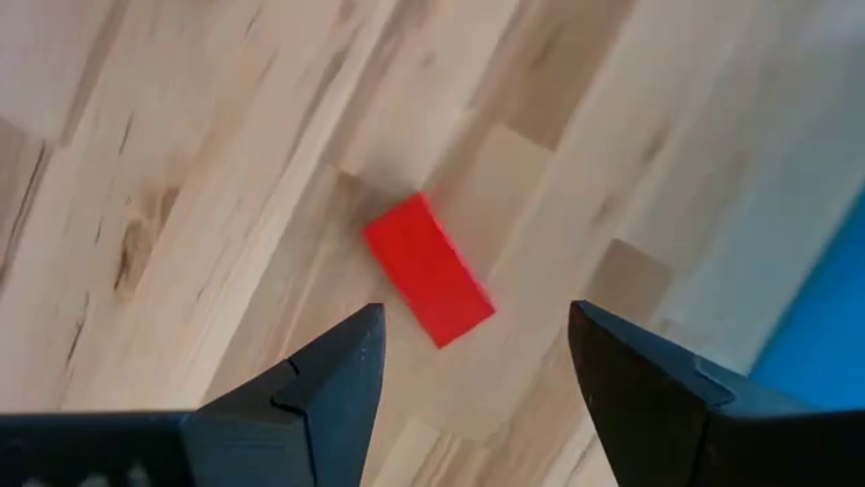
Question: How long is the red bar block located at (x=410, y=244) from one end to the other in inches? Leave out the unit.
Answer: 2.4

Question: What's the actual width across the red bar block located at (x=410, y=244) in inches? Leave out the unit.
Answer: 1.1

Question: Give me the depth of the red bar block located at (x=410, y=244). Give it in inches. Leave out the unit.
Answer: 7.2

